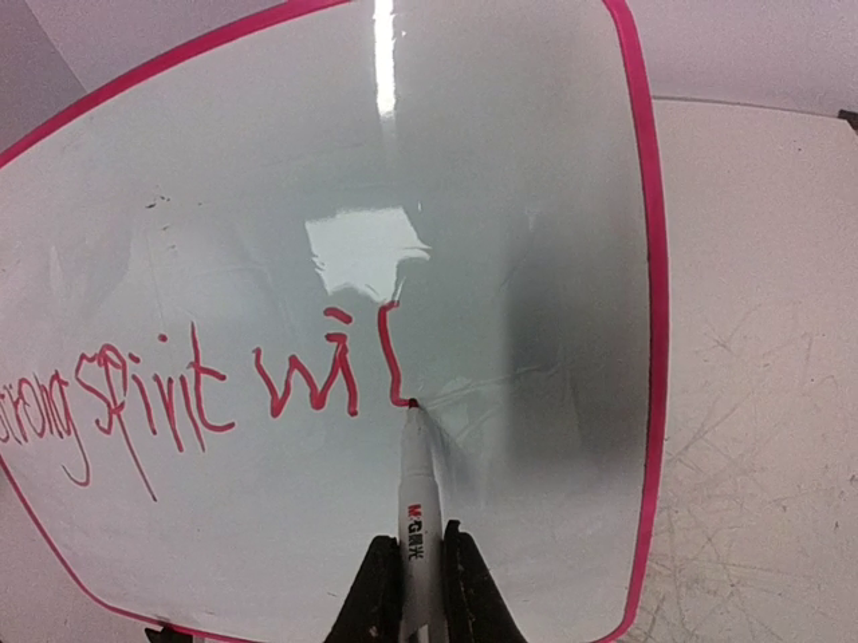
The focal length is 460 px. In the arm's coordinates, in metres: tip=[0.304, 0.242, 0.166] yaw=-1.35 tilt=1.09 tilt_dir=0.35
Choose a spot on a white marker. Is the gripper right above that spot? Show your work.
White marker: at (421, 535)
Spot straight below the gripper: (430, 552)
Error right in the image ≈ 0.001 m
Error up in the image ≈ 0.003 m
Image right, in the arm's axes = (cos(yaw), sin(yaw)) = (cos(-1.35), sin(-1.35)) = (0.219, -0.976)
Image up, in the arm's axes = (-sin(yaw), cos(yaw)) = (0.976, 0.219)
Move = error right × image right + error up × image up = 0.001 × (0.219, -0.976) + 0.003 × (0.976, 0.219) = (0.003, 0.000) m
New position = tip + move = (0.304, 0.242) + (0.003, 0.000) = (0.307, 0.242) m
Length of the move = √(0.003² + 0.000²) = 0.003 m
Lined up (within 0.02 m)? 0.003 < 0.02, so yes
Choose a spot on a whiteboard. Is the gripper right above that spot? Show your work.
Whiteboard: at (335, 213)
Spot straight below the gripper: (430, 552)
Error right in the image ≈ -0.020 m
Error up in the image ≈ 0.089 m
Image right, in the arm's axes = (cos(yaw), sin(yaw)) = (cos(-1.35), sin(-1.35)) = (0.219, -0.976)
Image up, in the arm's axes = (-sin(yaw), cos(yaw)) = (0.976, 0.219)
Move = error right × image right + error up × image up = -0.020 × (0.219, -0.976) + 0.089 × (0.976, 0.219) = (0.082, 0.039) m
New position = tip + move = (0.304, 0.242) + (0.082, 0.039) = (0.386, 0.281) m
Length of the move = √(0.082² + 0.039²) = 0.091 m
Lined up (within 0.02 m)? 0.091 ≥ 0.02, so no
